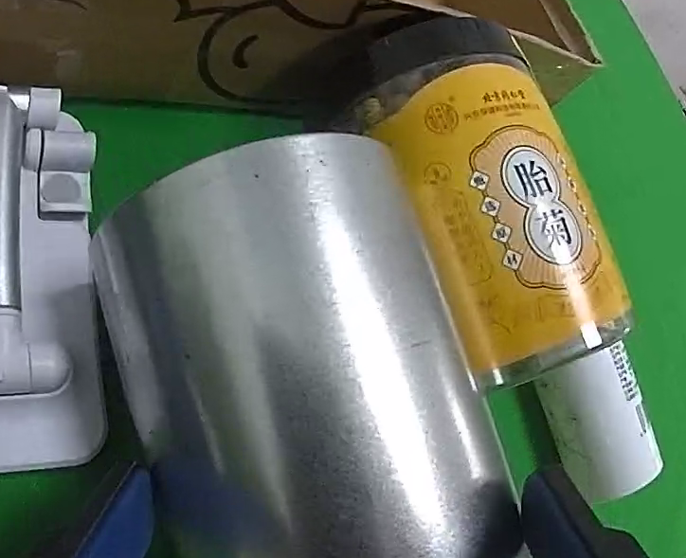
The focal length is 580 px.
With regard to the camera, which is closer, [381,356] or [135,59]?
[381,356]

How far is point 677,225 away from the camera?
1.404 ft

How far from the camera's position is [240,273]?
111mm

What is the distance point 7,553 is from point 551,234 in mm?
170

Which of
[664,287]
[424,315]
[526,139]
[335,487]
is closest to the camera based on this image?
[335,487]

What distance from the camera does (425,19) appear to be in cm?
17.9

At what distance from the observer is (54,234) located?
147 mm

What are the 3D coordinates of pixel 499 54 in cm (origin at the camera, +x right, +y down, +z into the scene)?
(4.9, -7.1, 17.1)

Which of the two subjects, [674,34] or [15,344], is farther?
[674,34]

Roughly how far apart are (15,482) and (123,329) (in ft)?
0.184

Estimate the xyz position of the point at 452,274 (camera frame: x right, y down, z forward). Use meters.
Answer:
(0.030, -0.001, 0.158)

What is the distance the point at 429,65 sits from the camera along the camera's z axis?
16.7cm

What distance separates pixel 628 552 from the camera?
0.079 m

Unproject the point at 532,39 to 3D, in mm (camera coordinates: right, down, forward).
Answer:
(76, -96, 211)

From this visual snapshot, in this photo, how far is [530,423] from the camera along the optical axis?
0.777ft

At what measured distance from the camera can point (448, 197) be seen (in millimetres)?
160

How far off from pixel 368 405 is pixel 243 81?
0.436ft

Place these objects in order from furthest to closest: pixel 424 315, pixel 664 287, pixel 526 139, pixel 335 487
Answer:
pixel 664 287
pixel 526 139
pixel 424 315
pixel 335 487

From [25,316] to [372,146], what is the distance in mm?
97

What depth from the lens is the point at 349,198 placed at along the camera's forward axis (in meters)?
0.120

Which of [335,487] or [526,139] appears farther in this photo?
[526,139]

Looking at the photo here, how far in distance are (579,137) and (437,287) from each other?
0.310m
